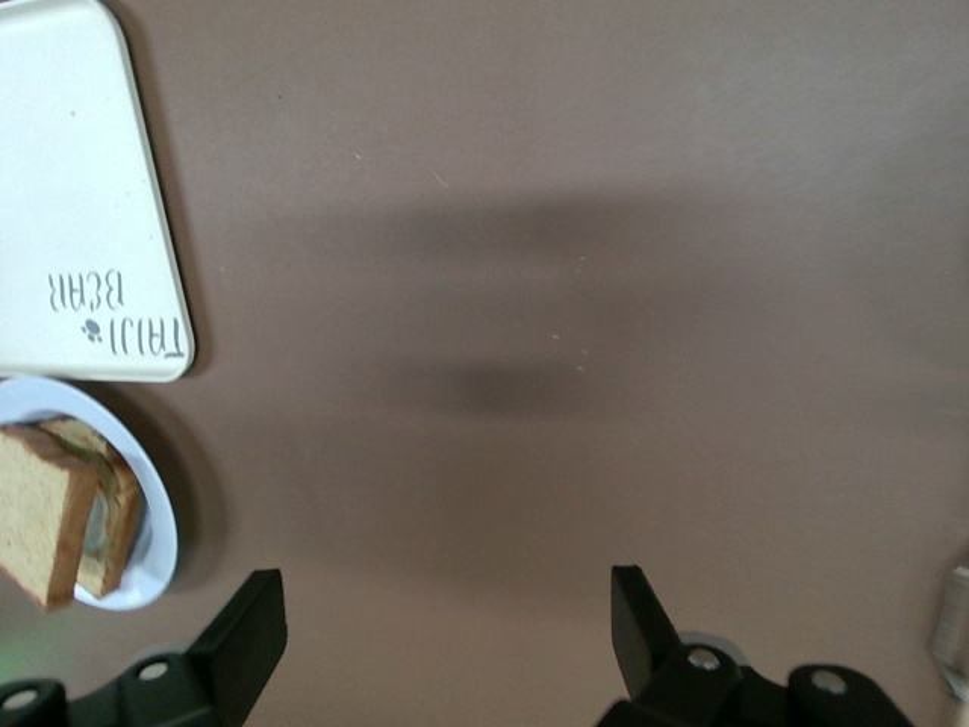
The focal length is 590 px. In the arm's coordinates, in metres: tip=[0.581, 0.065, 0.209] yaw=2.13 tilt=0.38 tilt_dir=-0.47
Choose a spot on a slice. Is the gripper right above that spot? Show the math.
Slice: pixel (49, 485)
Spot straight below the gripper: (581, 361)
Gap right in the picture: about -0.386 m
Gap up in the picture: about -0.110 m
Picture right, in the arm's axes = (cos(yaw), sin(yaw)) = (cos(2.13), sin(2.13)) = (-0.531, 0.848)
Picture up, in the arm's axes = (-sin(yaw), cos(yaw)) = (-0.848, -0.531)
Move = gap right * picture right + gap up * picture up = -0.386 * (-0.531, 0.848) + (-0.110) * (-0.848, -0.531) = (0.298, -0.269) m
Goal = tip + move = (0.581, 0.065) + (0.298, -0.269) = (0.879, -0.204) m
Length of the move = sqrt(0.298^2 + (-0.269)^2) = 0.401 m
Lined up (within 0.02 m)? 0.401 >= 0.02, so no
